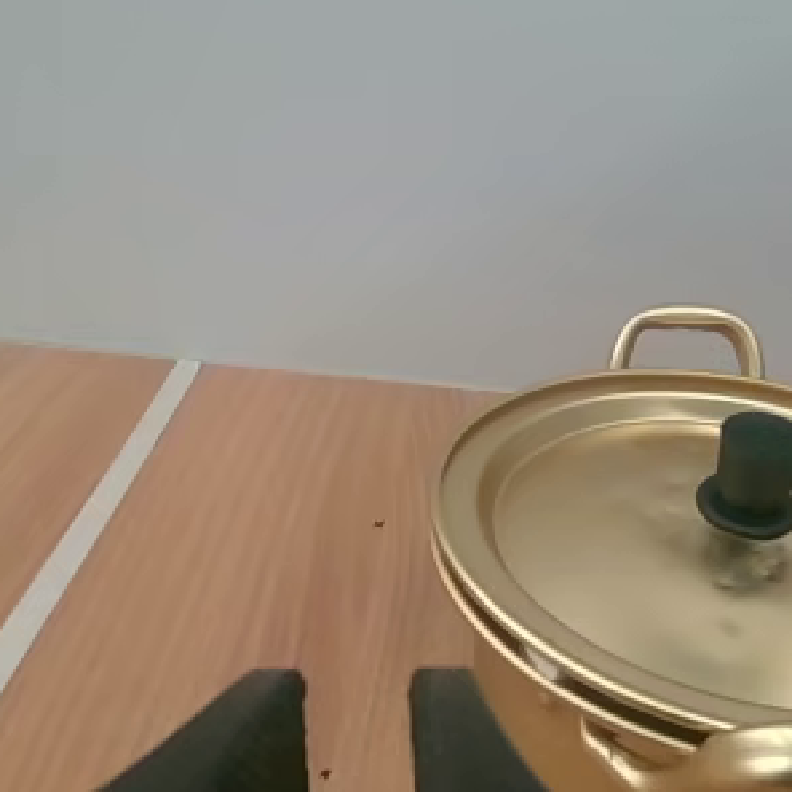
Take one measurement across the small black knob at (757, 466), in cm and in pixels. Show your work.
Physical size ≈ 3.3 cm
Edges: (740, 536), (771, 414)
Apparent size = √((771 - 740)² + (536 - 414)²) = 126 px
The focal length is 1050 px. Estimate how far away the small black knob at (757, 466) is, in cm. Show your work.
Distance = focal length · physical size / apparent size = 1050 · 3.3 / 126 = 27.5 cm
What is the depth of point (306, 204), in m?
0.451
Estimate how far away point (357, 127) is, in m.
0.430
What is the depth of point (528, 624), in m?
0.239
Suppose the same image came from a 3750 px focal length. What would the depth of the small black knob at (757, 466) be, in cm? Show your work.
Distance = focal length · physical size / apparent size = 3750 · 3.3 / 126 = 98.2 cm
